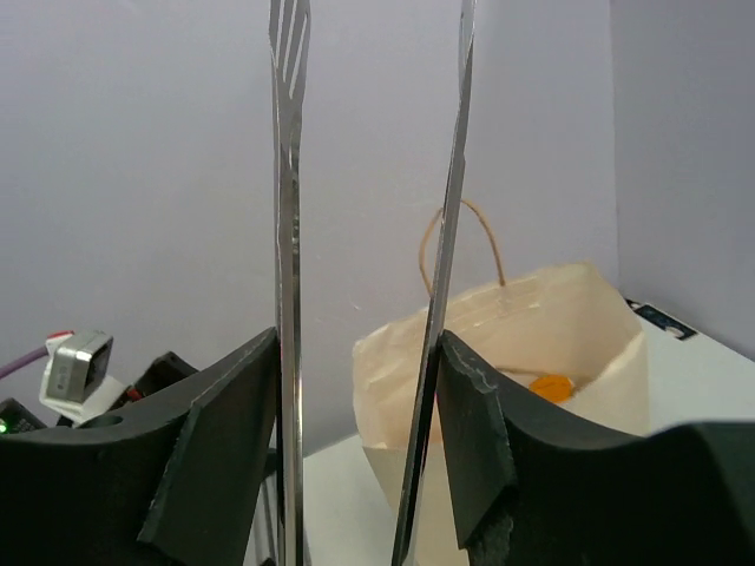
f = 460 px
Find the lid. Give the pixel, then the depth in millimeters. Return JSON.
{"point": null, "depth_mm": null}

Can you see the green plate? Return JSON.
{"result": false}

